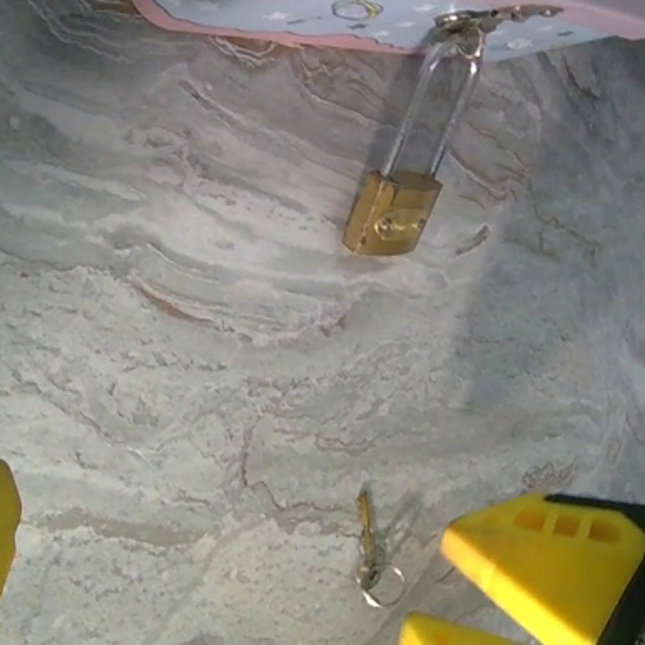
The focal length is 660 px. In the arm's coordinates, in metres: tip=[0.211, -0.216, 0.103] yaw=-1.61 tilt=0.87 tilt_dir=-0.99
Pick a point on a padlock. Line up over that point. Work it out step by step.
Padlock: at (391, 211)
Spot straight below the gripper: (81, 394)
Error right in the image ≈ 0.090 m
Error up in the image ≈ 0.048 m
Image right, in the arm's axes = (cos(yaw), sin(yaw)) = (cos(-1.61), sin(-1.61)) = (-0.039, -0.999)
Image up, in the arm's axes = (-sin(yaw), cos(yaw)) = (0.999, -0.039)
Move = error right × image right + error up × image up = 0.090 × (-0.039, -0.999) + 0.048 × (0.999, -0.039) = (0.044, -0.092) m
Goal = tip + move = (0.211, -0.216) + (0.044, -0.092) = (0.255, -0.308) m
Distance to move = √(0.044² + (-0.092)²) = 0.102 m
Already lined up (within 0.02 m)? 0.102 ≥ 0.02, so no
